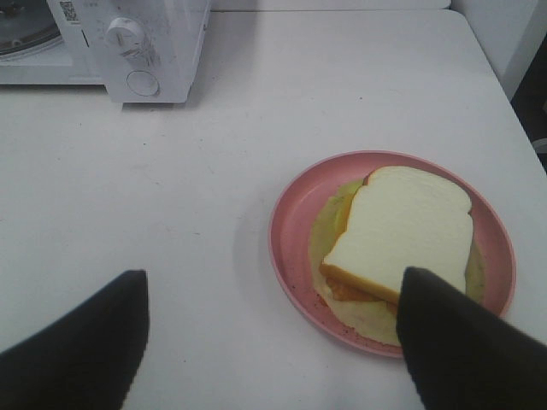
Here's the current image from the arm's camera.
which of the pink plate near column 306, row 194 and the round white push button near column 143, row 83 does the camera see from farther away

The round white push button is further away.

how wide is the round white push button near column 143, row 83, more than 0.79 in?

yes

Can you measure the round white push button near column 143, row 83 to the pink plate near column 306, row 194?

About 235 mm apart.

